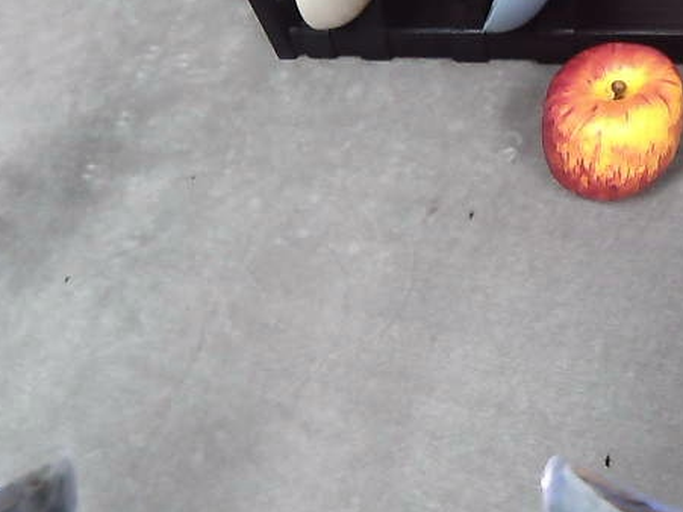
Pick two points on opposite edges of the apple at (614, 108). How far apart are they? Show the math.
Real size ≈ 7.9 cm
Opposite edges: (614, 43), (614, 199)
Size in pixels = 199 − 43 = 156 px
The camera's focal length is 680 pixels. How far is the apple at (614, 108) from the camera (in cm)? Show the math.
Distance = focal length × real size / size in pixels = 680 × 7.9 / 156 = 34.4 cm
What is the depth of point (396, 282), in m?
0.419
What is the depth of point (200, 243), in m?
0.491
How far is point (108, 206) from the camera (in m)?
0.543
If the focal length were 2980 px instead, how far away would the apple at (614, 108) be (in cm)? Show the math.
Distance = focal length × real size / size in pixels = 2980 × 7.9 / 156 = 150.9 cm
